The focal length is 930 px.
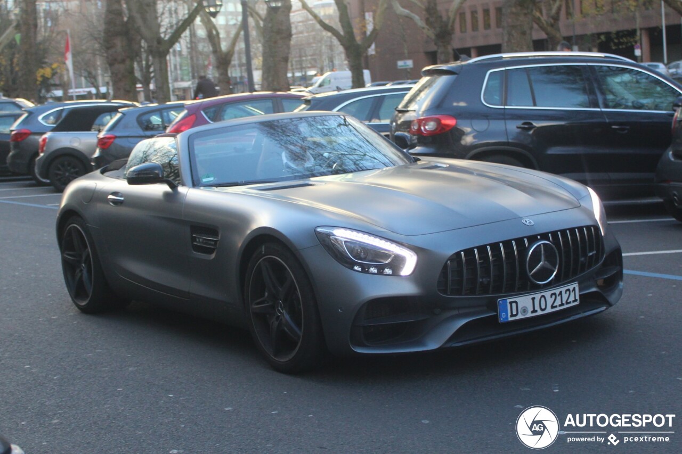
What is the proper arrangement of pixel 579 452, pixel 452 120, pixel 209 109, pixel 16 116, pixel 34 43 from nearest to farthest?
pixel 579 452 → pixel 452 120 → pixel 209 109 → pixel 16 116 → pixel 34 43

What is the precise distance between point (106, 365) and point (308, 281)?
1.59 meters

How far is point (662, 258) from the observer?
748cm

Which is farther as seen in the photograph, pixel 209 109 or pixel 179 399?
pixel 209 109

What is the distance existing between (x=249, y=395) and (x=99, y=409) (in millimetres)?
748

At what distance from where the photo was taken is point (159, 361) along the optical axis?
548 centimetres

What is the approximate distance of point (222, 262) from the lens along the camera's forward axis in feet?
17.2

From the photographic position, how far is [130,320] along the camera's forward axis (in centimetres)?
670

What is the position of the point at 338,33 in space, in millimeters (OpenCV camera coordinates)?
(-101, -8202, 39344)

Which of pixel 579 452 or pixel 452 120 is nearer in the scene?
pixel 579 452

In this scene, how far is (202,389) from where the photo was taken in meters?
4.84

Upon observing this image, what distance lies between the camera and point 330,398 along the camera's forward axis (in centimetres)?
451

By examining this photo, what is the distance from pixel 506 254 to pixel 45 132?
51.8 ft

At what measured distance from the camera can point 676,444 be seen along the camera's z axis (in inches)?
141

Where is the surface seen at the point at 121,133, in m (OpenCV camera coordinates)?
(-3.80, -1.62, 16.14)

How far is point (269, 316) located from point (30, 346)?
1991 mm

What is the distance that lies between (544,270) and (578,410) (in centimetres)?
87

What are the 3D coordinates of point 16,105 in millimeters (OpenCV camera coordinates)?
(-8782, -3285, 25156)

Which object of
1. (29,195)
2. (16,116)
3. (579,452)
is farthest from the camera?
(16,116)

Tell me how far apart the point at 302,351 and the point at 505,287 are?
1076 mm

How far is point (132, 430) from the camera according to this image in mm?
4289

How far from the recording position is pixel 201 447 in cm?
399

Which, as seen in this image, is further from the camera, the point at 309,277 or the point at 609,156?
the point at 609,156
